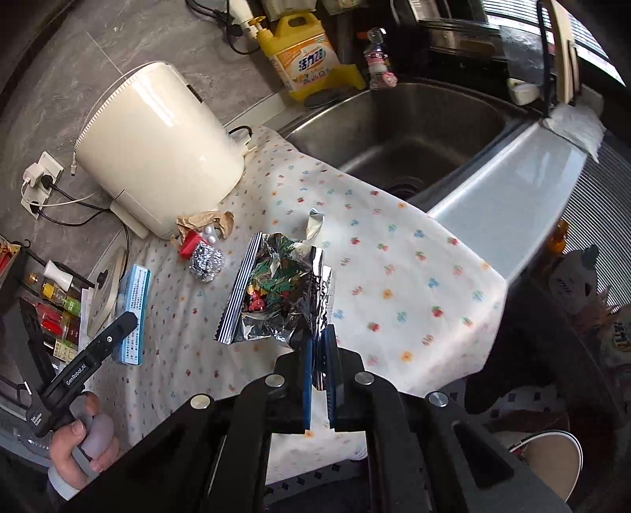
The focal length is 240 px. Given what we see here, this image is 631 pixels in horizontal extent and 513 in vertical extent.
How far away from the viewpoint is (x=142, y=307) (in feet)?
0.659

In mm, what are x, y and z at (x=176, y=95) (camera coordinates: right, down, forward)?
(-189, -238, 223)

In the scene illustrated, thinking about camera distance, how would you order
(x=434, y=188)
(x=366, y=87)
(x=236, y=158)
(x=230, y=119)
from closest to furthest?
1. (x=434, y=188)
2. (x=236, y=158)
3. (x=366, y=87)
4. (x=230, y=119)

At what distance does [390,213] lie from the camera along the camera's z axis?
197mm

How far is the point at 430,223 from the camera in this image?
0.177 meters

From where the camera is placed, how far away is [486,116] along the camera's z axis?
0.834 feet

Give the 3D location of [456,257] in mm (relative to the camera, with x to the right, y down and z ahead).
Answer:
(104, -10, 158)

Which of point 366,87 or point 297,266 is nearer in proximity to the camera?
point 297,266

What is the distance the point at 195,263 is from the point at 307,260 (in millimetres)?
187

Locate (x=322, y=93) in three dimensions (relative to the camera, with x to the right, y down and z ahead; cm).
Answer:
(1.4, -38.4, 42.3)

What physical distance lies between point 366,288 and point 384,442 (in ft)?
0.444

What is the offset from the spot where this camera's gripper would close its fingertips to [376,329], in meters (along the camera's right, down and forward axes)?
(0.042, 0.004, 0.033)

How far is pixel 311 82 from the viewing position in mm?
414

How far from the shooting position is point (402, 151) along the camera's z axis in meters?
0.458

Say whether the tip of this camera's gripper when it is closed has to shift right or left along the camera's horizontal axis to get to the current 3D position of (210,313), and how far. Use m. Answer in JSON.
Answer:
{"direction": "left", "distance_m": 0.116}

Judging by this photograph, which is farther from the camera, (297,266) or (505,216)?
(505,216)

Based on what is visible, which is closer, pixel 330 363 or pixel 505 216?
pixel 330 363

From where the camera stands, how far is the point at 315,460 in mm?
156

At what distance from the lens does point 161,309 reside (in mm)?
295

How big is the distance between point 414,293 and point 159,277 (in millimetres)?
364

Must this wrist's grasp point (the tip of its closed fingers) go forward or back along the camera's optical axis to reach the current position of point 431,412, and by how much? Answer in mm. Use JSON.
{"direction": "back", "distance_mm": 72}

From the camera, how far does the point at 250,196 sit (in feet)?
1.011

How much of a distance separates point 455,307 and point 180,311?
0.968 feet

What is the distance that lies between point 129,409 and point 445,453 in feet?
1.240

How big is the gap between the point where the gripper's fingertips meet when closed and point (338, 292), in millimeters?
62

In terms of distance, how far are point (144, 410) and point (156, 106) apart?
0.395 meters

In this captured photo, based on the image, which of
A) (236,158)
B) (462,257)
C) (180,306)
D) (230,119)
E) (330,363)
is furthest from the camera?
(230,119)
